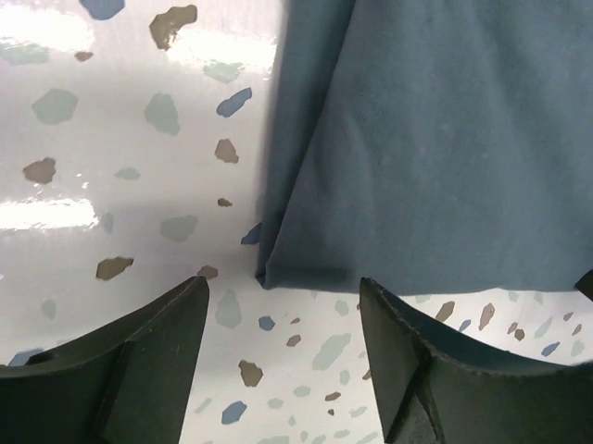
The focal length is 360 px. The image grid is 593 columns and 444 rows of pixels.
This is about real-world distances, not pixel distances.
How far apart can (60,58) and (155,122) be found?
3.5 centimetres

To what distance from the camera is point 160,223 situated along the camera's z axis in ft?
0.49

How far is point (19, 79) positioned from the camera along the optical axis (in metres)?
0.12

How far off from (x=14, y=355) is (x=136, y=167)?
9.2 cm

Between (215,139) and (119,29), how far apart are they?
0.159 feet

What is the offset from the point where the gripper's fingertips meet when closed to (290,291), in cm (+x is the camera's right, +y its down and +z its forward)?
(0.2, 0.9, 3.4)

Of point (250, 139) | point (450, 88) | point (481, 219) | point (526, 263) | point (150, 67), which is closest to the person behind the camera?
point (150, 67)

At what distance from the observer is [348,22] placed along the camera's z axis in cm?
14.9

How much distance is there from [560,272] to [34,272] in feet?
1.01

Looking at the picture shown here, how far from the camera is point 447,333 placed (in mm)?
87

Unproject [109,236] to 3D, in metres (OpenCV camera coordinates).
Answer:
(-0.077, 0.005, 0.143)

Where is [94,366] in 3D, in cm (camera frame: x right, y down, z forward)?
(-3.8, 2.6, 6.6)

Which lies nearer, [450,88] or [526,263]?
[450,88]

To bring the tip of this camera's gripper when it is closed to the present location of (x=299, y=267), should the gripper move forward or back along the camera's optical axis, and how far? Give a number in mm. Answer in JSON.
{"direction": "forward", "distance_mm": 27}

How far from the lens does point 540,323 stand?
0.27 m

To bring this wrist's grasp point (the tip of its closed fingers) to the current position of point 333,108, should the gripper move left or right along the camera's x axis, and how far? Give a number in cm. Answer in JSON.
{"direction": "right", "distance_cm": 2.1}

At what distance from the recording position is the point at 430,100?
171 millimetres

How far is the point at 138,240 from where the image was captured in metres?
0.15

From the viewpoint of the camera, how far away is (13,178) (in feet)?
0.41

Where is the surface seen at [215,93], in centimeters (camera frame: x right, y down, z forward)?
(-3.4, -5.1, 14.0)

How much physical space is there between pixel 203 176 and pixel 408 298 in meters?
0.14

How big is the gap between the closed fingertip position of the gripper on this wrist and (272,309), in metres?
0.04

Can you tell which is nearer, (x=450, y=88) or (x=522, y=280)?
(x=450, y=88)

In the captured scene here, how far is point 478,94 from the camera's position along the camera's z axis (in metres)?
0.18

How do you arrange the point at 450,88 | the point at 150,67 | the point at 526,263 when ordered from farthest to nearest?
the point at 526,263, the point at 450,88, the point at 150,67
